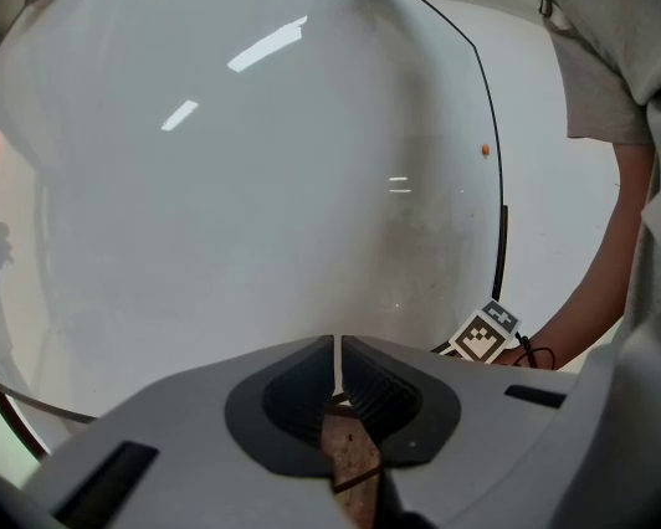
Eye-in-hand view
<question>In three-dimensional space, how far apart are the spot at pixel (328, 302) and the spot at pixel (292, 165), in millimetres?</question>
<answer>Best guess: 151 millimetres.</answer>
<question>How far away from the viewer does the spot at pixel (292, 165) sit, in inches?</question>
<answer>It's roughly 6.5 inches from the lens.</answer>
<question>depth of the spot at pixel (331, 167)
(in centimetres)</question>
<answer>Depth: 18.2 centimetres.</answer>
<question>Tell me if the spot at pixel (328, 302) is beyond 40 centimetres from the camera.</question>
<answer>no</answer>
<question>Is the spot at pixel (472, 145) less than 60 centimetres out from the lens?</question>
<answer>yes</answer>
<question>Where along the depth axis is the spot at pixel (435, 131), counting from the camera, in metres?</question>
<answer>The depth is 0.242 metres.</answer>
